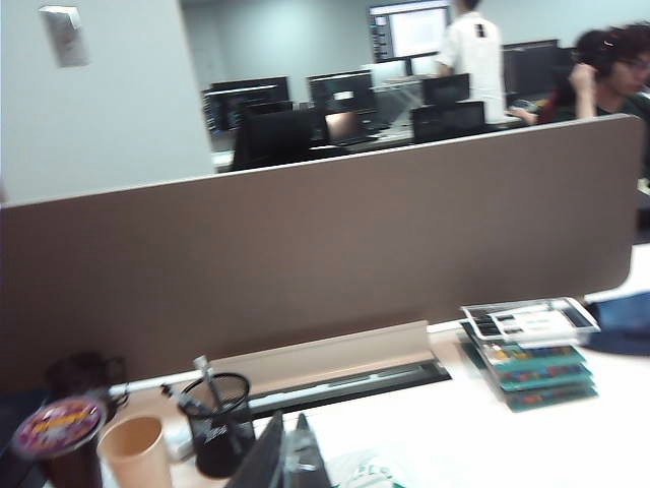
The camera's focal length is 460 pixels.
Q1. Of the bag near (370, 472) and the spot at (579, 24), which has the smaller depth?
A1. the bag near (370, 472)

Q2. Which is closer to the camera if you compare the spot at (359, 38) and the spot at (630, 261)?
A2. the spot at (630, 261)

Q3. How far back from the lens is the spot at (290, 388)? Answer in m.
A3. 0.75 m

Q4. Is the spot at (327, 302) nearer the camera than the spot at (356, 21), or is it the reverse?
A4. the spot at (327, 302)

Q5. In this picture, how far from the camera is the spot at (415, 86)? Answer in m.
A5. 3.71 m

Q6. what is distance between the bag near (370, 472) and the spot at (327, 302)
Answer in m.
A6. 0.42 m

